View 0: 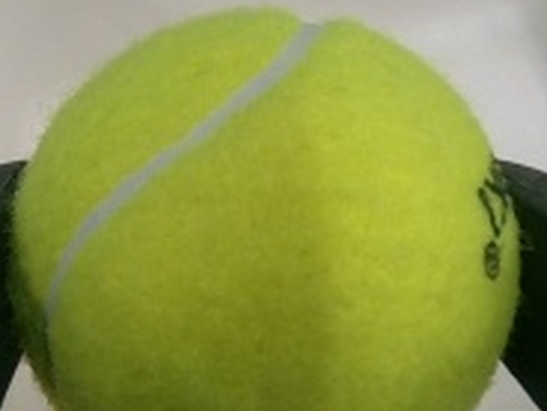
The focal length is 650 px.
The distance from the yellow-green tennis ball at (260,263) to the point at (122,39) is 199 mm.
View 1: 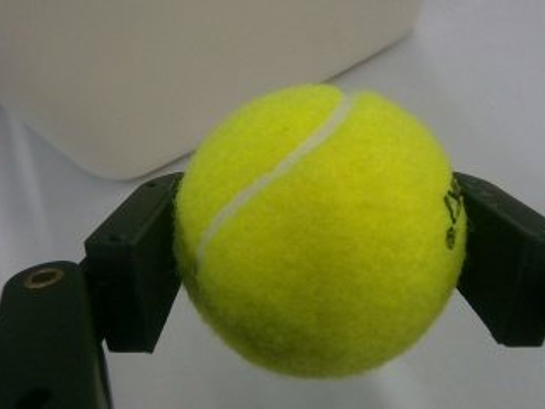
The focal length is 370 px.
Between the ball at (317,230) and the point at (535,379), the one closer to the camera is the ball at (317,230).
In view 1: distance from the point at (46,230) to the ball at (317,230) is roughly 208 mm
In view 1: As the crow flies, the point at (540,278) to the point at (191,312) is 160 mm.
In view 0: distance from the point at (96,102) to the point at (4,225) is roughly 21 mm
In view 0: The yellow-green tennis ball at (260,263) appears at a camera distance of 70 mm.
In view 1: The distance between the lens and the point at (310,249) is 70 mm.
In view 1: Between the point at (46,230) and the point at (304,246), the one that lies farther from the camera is the point at (46,230).
